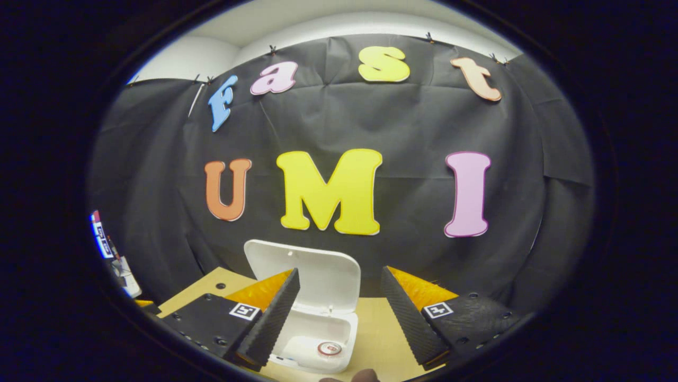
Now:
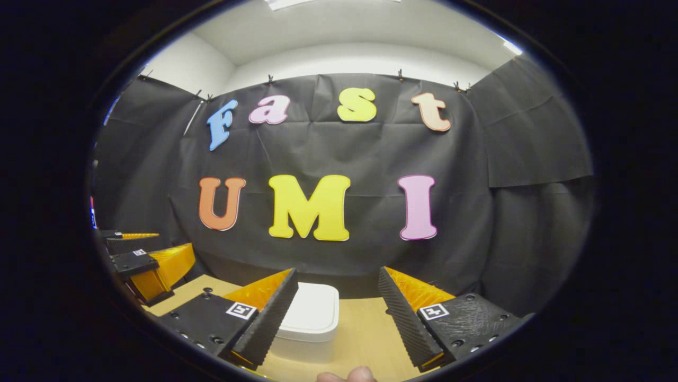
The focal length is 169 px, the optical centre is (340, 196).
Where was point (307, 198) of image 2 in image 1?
[325, 180]
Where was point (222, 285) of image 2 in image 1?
[235, 281]
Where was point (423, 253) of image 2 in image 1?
[463, 251]
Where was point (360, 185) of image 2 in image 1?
[395, 163]
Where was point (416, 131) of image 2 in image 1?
[463, 96]
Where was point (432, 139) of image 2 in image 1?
[483, 109]
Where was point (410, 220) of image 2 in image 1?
[458, 212]
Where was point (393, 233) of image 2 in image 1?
[436, 227]
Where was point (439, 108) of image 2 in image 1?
[484, 75]
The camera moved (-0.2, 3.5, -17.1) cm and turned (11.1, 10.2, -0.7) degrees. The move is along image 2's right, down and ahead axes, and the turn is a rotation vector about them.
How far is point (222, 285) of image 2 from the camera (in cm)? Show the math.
In image 1: (235, 281)
Lens distortion: too large to triangulate
Depth ≈ 58.5 cm
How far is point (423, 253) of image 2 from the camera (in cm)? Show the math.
In image 1: (463, 251)
Lens distortion: too large to triangulate
Depth ≈ 62.6 cm
